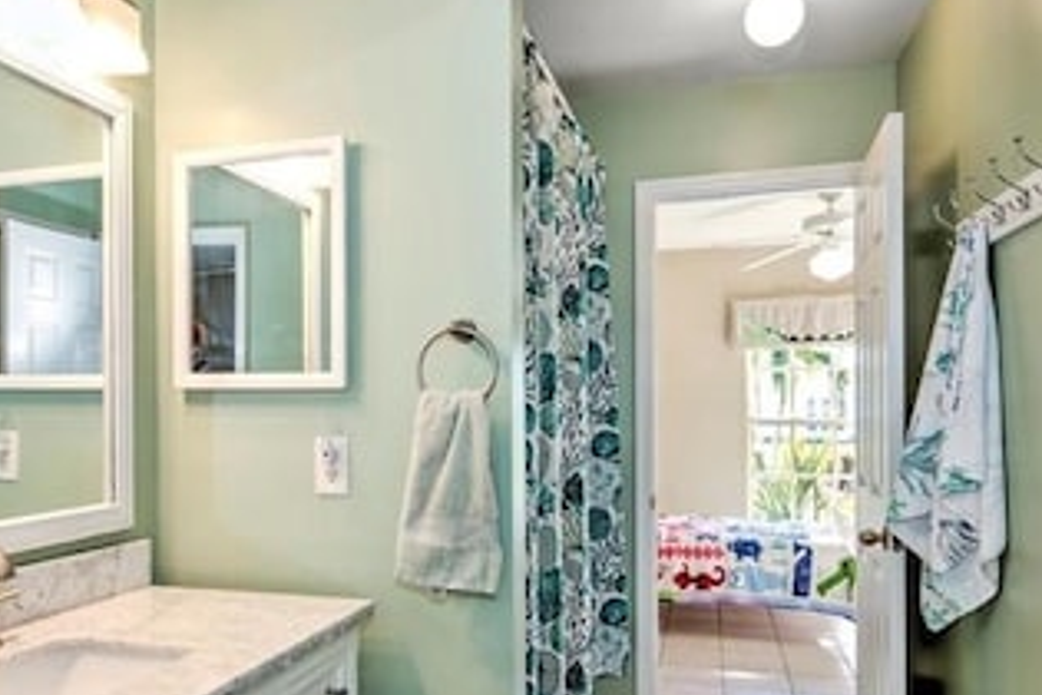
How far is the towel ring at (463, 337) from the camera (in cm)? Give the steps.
Edge pixels: (416, 358), (499, 358)
True size ≈ 16.9 cm
Apparent size = 499 − 416 = 83 px
Focal length ≈ 820 px
Depth = focal length × true size ÷ apparent size = 820 × 16.9 ÷ 83 = 167.0 cm
